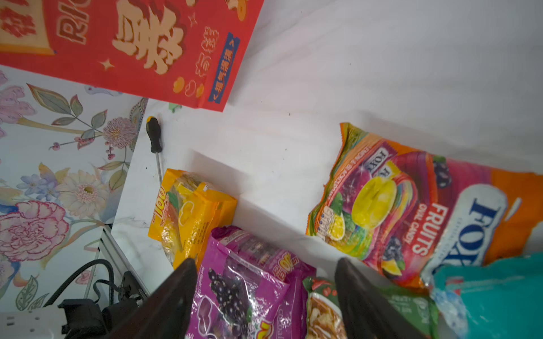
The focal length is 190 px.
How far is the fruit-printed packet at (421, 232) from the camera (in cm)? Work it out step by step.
Real span ≈ 11.8 cm
Edges: (407, 287), (442, 156)
Span in pixels = √((442 − 407)² + (287 − 156)²) = 136 px
Distance = focal length × real span ÷ span in pixels = 190 × 11.8 ÷ 136 = 16.5 cm
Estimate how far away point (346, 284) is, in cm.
8.3
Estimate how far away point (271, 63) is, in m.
0.33
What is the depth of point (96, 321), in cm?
34.4
